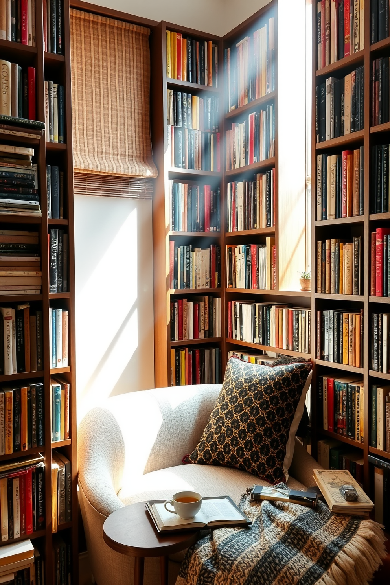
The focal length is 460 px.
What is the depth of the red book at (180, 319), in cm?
254.7
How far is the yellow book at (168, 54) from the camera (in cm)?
245.5
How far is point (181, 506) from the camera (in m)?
1.34
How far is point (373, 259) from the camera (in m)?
1.76
